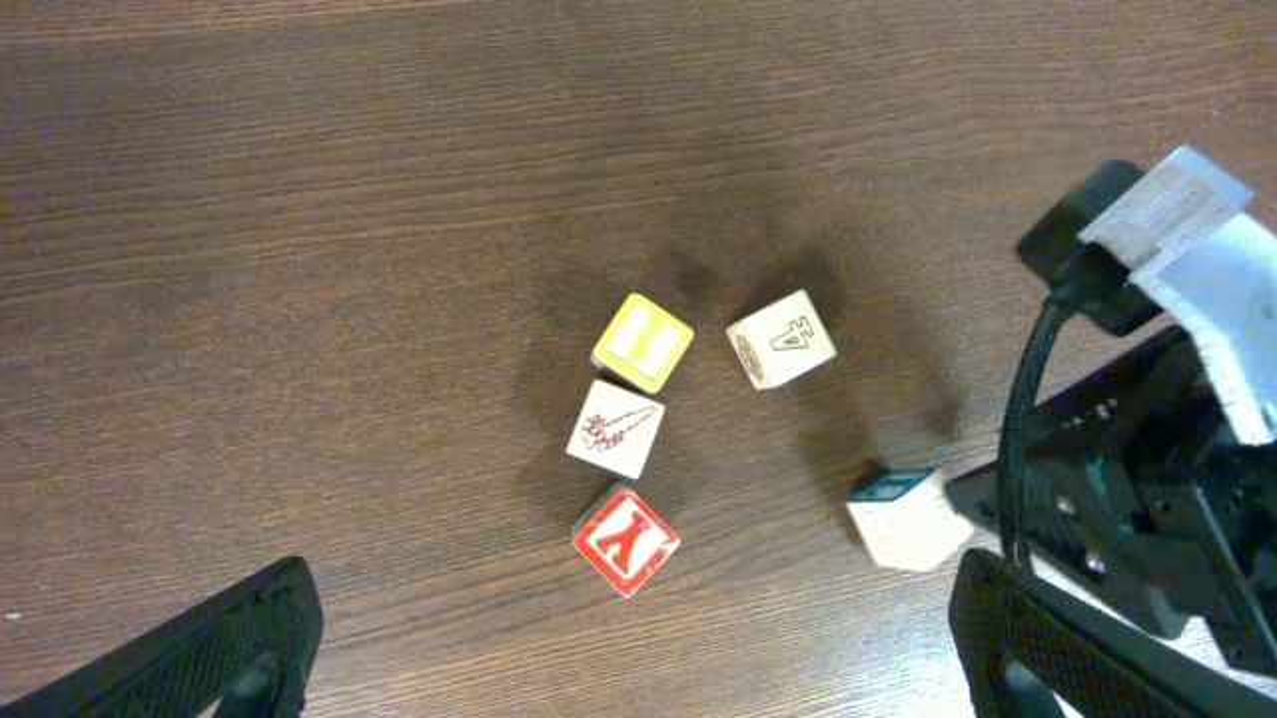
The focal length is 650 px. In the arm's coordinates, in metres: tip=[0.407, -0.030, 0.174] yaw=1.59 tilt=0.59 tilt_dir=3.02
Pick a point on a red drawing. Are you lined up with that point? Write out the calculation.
Red drawing: at (615, 427)
Spot straight below the gripper: (600, 497)
Error right in the picture ≈ 0.005 m
Error up in the picture ≈ 0.027 m
Picture right, in the arm's axes = (cos(yaw), sin(yaw)) = (cos(1.59), sin(1.59)) = (-0.019, 1.000)
Picture up, in the arm's axes = (-sin(yaw), cos(yaw)) = (-1.000, -0.019)
Move = error right · picture right + error up · picture up = 0.005 · (-0.019, 1.000) + 0.027 · (-1.000, -0.019) = (-0.027, 0.004) m
Goal = tip + move = (0.407, -0.030) + (-0.027, 0.004) = (0.380, -0.026) m
Distance to move = √((-0.027)² + 0.004²) = 0.027 m
Lined up (within 0.02 m)? 0.027 ≥ 0.02, so no
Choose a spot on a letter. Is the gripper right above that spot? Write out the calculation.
Letter: at (779, 340)
Spot straight below the gripper: (600, 497)
Error right in the picture ≈ 0.070 m
Error up in the picture ≈ 0.063 m
Picture right, in the arm's axes = (cos(yaw), sin(yaw)) = (cos(1.59), sin(1.59)) = (-0.019, 1.000)
Picture up, in the arm's axes = (-sin(yaw), cos(yaw)) = (-1.000, -0.019)
Move = error right · picture right + error up · picture up = 0.070 · (-0.019, 1.000) + 0.063 · (-1.000, -0.019) = (-0.064, 0.069) m
Goal = tip + move = (0.407, -0.030) + (-0.064, 0.069) = (0.343, 0.039) m
Distance to move = √((-0.064)² + 0.069²) = 0.094 m
Lined up (within 0.02 m)? 0.094 ≥ 0.02, so no
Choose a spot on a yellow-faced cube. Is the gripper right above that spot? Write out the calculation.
Yellow-faced cube: at (643, 340)
Spot straight below the gripper: (600, 497)
Error right in the picture ≈ 0.015 m
Error up in the picture ≈ 0.061 m
Picture right, in the arm's axes = (cos(yaw), sin(yaw)) = (cos(1.59), sin(1.59)) = (-0.019, 1.000)
Picture up, in the arm's axes = (-sin(yaw), cos(yaw)) = (-1.000, -0.019)
Move = error right · picture right + error up · picture up = 0.015 · (-0.019, 1.000) + 0.061 · (-1.000, -0.019) = (-0.061, 0.014) m
Goal = tip + move = (0.407, -0.030) + (-0.061, 0.014) = (0.346, -0.016) m
Distance to move = √((-0.061)² + 0.014²) = 0.063 m
Lined up (within 0.02 m)? 0.063 ≥ 0.02, so no
